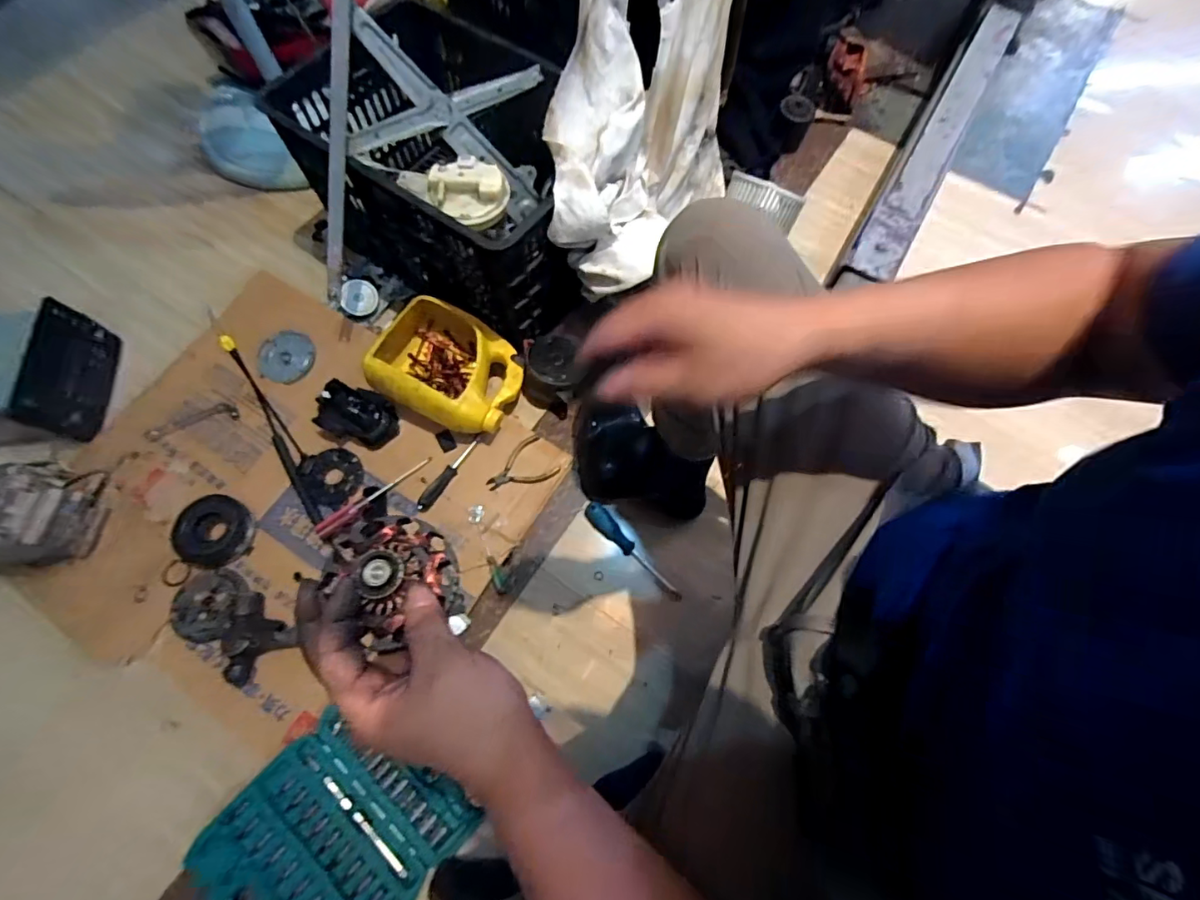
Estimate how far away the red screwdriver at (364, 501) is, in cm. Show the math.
Edges: (318, 537), (428, 457)
True size across the line of sight ≈ 21.5 cm
Size in pixels = sqrt((428 - 318)^2 + (537 - 457)^2) = 136 px
Focal length ≈ 520 px
Depth = focal length * true size / size in pixels = 520 * 21.5 / 136 = 82.2 cm
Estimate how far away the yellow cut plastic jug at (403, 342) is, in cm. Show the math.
Edges: (385, 328), (511, 410)
True size across the line of sight ≈ 24.6 cm
Size in pixels = sqrt((511 - 385)^2 + (410 - 328)^2) = 150 px
Depth = focal length * true size / size in pixels = 520 * 24.6 / 150 = 85.3 cm
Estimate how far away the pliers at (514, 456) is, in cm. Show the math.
Edges: (487, 480), (542, 437)
True size across the line of sight ≈ 11.3 cm
Size in pixels = sqrt((542 - 487)^2 + (480 - 437)^2) = 70 px
Depth = focal length * true size / size in pixels = 520 * 11.3 / 70 = 83.9 cm
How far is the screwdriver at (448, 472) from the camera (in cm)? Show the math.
Edges: (476, 437), (418, 511)
True size across the line of sight ≈ 15.2 cm
Size in pixels = sqrt((476 - 418)^2 + (511 - 437)^2) = 94 px
Depth = focal length * true size / size in pixels = 520 * 15.2 / 94 = 84.1 cm
